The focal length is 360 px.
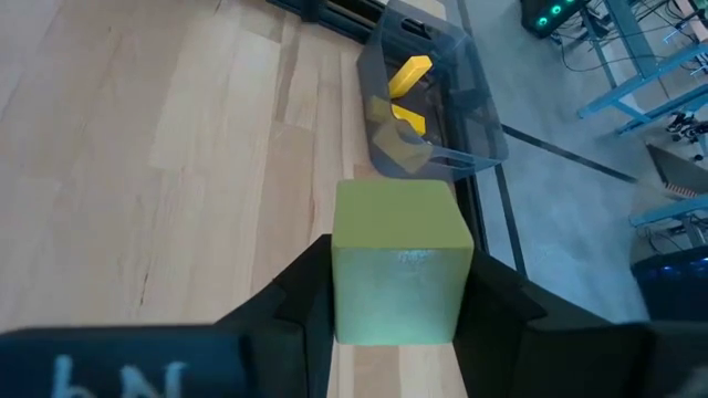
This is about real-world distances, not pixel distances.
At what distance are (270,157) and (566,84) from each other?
328.1cm

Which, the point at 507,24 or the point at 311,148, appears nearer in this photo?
the point at 311,148

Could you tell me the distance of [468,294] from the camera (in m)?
0.082

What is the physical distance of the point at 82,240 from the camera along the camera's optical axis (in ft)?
0.799

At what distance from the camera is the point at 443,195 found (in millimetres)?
97

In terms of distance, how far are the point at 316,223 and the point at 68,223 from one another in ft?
0.617

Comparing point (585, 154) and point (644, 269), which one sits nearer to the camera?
point (644, 269)

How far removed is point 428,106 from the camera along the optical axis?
1.638 ft

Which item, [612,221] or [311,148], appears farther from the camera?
[612,221]

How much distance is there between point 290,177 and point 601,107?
3092 millimetres

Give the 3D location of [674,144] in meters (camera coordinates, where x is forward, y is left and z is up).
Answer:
(3.434, -3.094, 0.527)

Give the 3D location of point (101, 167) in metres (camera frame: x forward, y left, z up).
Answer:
(0.267, 0.192, 0.023)

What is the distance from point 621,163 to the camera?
2.828 meters

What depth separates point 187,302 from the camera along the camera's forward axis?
0.260 meters

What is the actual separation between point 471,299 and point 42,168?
302mm

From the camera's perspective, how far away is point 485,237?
0.418m

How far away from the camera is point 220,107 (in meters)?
0.339

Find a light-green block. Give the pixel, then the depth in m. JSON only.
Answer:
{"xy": [398, 254], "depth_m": 0.079}
